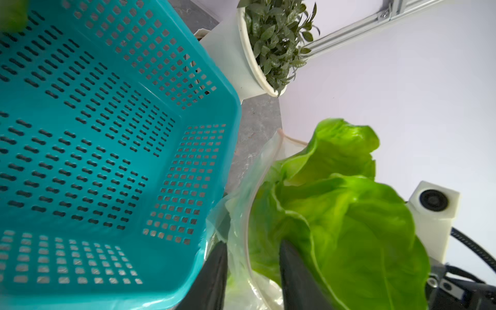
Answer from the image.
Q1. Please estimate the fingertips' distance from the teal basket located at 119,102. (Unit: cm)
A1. 25.2

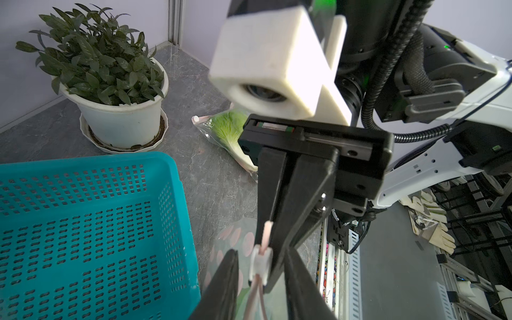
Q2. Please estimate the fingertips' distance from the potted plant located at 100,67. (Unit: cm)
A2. 36.8

